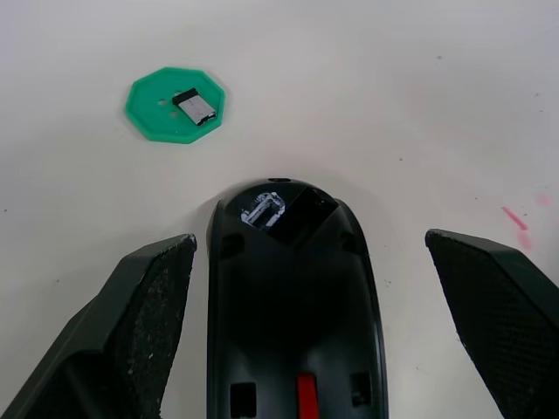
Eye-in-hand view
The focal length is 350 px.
Looking through the camera, the receiver at (194,105) is about 7 inches away.
The range from the camera to the point at (195,90) is 7 inches.
From the camera's viewpoint, the closer of the point at (178,280) and the point at (526,224) is the point at (178,280).
In this photo, of the point at (318,384) and the point at (529,281), the more distant one is the point at (318,384).
Relative to the camera, the point at (218,108) sits at a depth of 7 inches.
A straight line from the point at (195,90) to the point at (293,381) would be 6 inches long.
The z-distance from the camera to the point at (293,381) is 4 inches.
The point at (318,384) lies at a distance from the receiver at (194,105) of about 5 inches.
